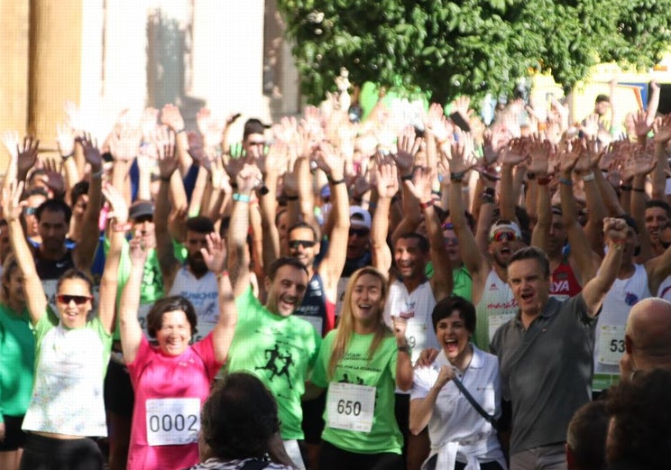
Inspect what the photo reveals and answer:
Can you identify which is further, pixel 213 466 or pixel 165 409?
pixel 165 409

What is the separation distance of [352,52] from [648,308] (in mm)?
32746

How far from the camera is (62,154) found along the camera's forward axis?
24914 millimetres

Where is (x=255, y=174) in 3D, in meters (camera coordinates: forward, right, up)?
(18.14, -0.47, 0.36)

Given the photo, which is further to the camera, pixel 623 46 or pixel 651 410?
pixel 623 46

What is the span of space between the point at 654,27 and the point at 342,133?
28796mm

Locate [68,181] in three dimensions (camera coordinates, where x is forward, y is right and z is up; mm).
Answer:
(24762, -2151, 428)

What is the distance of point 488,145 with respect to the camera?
22968 mm

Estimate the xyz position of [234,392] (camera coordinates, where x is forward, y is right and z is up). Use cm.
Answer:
(908, -30, -47)

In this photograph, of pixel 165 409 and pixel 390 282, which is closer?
pixel 165 409

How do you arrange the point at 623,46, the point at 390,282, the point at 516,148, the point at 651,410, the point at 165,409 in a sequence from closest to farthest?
the point at 651,410
the point at 165,409
the point at 390,282
the point at 516,148
the point at 623,46

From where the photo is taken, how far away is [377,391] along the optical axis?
50.5 feet

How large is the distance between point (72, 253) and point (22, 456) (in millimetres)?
4210

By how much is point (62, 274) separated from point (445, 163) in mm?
5073

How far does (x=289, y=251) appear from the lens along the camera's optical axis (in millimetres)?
17950

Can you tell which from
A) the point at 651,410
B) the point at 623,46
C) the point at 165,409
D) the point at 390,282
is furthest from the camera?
the point at 623,46

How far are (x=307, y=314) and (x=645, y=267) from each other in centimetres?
195

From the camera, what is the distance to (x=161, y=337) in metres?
15.0

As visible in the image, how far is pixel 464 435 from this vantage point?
49.4 feet

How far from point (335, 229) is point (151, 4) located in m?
26.1

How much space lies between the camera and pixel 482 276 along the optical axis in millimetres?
17692

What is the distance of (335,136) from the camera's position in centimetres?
2771

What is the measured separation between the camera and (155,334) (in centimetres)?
1526
